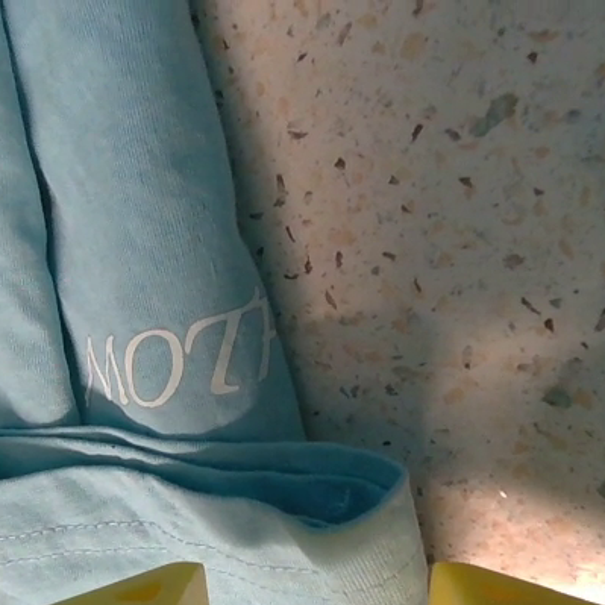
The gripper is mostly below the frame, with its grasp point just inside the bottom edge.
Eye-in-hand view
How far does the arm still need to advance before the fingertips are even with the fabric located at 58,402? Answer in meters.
Roughly 0.043 m.
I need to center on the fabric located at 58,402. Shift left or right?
Left.
